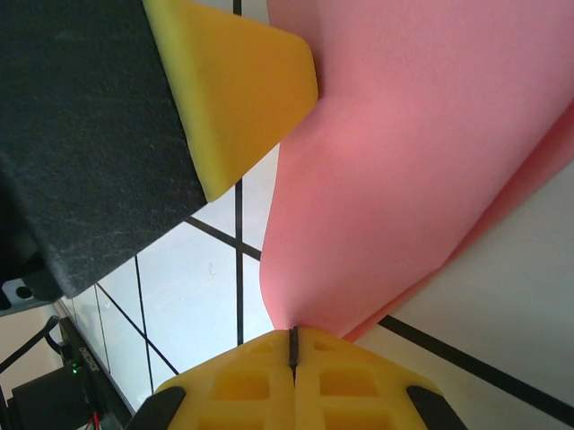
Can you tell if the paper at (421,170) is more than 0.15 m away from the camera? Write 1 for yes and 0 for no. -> 0
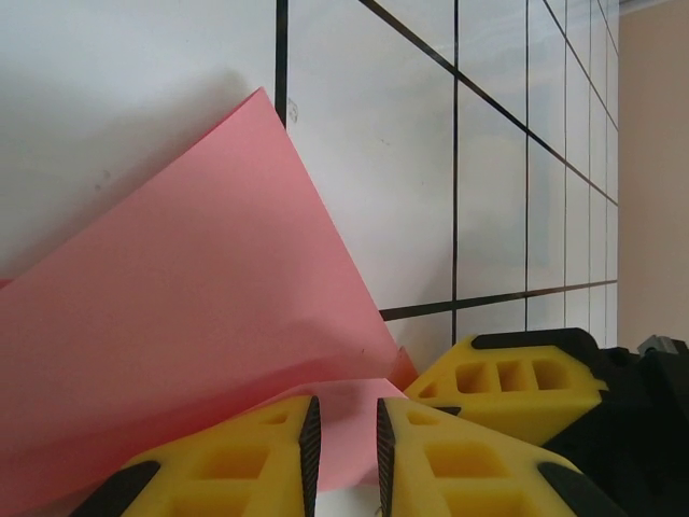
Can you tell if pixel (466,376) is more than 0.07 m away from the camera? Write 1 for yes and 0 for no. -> 1
